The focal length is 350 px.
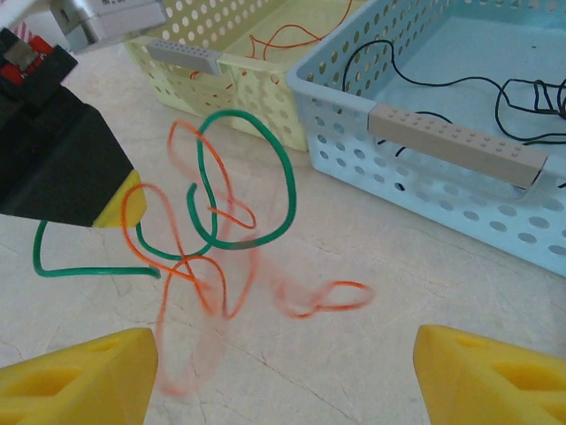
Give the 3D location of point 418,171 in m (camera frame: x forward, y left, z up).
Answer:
(0.198, -0.080, 0.024)

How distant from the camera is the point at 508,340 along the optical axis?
0.178m

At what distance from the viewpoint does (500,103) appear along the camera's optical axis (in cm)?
28.1

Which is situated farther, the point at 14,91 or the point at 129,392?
the point at 14,91

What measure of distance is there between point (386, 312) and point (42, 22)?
62.6cm

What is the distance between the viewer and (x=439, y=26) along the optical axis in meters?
0.361

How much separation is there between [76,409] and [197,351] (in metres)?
0.150

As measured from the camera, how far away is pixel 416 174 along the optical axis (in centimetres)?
20.1

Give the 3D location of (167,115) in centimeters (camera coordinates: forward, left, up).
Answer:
(36.0, 11.5, 10.2)

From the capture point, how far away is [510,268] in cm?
20.0

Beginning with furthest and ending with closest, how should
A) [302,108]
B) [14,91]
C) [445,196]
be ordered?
[302,108] → [445,196] → [14,91]

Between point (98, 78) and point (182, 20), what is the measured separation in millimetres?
152

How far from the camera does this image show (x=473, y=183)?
178mm

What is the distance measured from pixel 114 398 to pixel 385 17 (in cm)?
30.0

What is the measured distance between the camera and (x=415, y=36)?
33.0 centimetres

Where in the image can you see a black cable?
(445, 84)

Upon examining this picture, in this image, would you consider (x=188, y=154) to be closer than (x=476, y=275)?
No

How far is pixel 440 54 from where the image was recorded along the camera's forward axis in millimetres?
336
